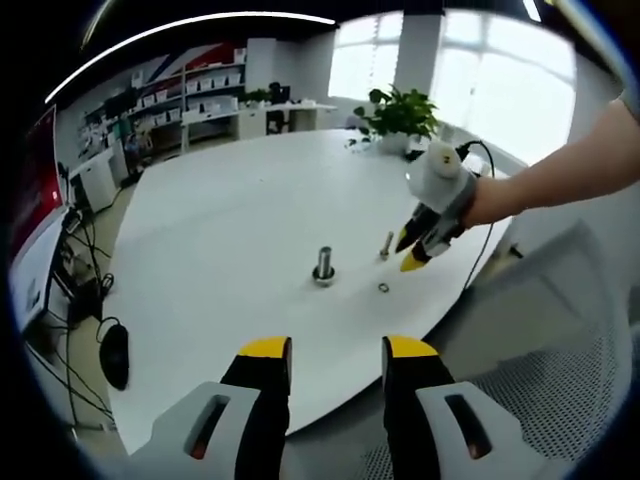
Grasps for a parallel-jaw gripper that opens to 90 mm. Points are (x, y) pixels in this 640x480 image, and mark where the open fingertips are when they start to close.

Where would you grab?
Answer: [[312, 254], [338, 276]]

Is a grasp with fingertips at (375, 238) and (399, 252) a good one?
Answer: Yes

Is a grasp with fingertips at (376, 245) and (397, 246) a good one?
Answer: Yes

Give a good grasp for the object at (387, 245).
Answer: [[373, 240], [400, 251]]

